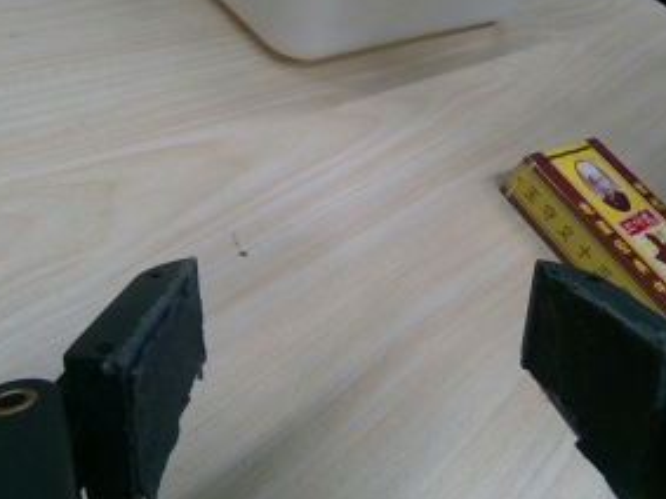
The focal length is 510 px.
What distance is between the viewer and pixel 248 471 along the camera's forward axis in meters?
0.14

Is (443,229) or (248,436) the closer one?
(248,436)

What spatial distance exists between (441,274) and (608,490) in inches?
3.72

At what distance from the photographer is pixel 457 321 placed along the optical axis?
19.6 centimetres

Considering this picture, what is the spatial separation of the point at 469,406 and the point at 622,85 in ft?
0.99

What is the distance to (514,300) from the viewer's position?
8.36 inches

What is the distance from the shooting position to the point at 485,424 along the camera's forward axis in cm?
17.4

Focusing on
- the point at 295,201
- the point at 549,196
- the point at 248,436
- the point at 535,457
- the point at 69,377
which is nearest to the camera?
the point at 69,377

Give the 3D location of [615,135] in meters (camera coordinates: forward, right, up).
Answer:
(0.325, 0.177, 0.071)

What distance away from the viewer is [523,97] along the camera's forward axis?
0.32 meters

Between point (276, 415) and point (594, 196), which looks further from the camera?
point (594, 196)

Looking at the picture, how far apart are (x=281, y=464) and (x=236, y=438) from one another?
15 mm

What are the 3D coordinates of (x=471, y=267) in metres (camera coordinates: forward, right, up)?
(0.216, 0.058, -0.008)

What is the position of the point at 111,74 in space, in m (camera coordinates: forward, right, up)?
(0.217, -0.095, 0.075)

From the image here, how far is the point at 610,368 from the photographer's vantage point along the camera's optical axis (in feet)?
0.25

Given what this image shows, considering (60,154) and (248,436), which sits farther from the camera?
(60,154)

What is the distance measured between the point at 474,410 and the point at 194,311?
11.7 cm

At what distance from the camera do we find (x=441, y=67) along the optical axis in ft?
1.01

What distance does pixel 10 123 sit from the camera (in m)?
0.18

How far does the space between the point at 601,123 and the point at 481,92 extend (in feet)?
0.28

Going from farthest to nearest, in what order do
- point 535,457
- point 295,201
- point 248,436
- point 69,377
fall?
point 295,201 > point 535,457 > point 248,436 > point 69,377

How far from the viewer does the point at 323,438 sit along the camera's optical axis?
6.03 inches
